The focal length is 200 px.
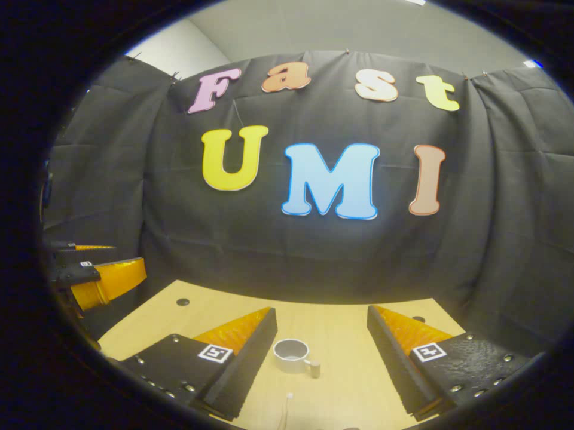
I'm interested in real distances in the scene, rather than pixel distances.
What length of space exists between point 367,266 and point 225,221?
0.650 meters

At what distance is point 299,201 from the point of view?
0.716m

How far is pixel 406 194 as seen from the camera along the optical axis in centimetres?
60.0

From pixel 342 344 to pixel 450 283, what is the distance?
665mm

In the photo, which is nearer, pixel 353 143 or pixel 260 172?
pixel 353 143

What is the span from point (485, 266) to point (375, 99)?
96.5cm

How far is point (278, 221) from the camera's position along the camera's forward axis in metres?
0.765

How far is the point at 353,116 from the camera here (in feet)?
1.890

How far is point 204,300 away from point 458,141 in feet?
4.297

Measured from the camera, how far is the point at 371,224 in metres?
0.666

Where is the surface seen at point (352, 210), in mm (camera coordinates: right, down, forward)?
(238, -19, 668)

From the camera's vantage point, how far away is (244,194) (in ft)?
2.524

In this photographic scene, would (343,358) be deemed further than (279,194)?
No

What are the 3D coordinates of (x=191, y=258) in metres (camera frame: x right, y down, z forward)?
(-0.496, 0.242, 0.868)

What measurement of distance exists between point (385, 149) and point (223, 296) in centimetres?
96.2

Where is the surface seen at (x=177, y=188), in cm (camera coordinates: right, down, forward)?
(-56.0, -15.0, 84.3)

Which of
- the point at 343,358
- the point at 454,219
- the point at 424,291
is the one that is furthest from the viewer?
the point at 424,291

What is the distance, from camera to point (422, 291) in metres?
0.676

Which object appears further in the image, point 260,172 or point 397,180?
point 260,172

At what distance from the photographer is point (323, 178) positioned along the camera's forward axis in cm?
66.8

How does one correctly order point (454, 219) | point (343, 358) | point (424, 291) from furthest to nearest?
point (424, 291)
point (454, 219)
point (343, 358)

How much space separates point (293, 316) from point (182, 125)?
42.96 inches

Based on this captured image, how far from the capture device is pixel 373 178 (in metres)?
0.620
